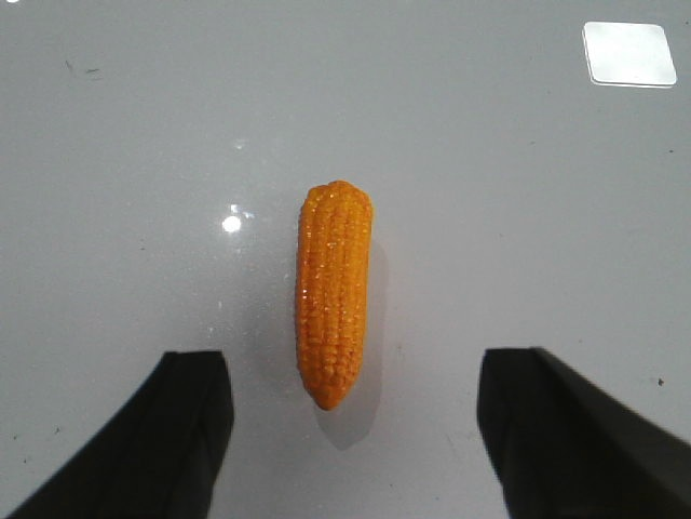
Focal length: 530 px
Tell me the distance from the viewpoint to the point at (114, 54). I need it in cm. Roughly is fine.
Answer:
Maybe 44 centimetres.
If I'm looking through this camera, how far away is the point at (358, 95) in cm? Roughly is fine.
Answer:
I'd estimate 42 centimetres.
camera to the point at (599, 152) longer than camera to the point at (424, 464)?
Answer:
yes
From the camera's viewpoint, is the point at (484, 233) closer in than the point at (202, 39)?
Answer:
yes
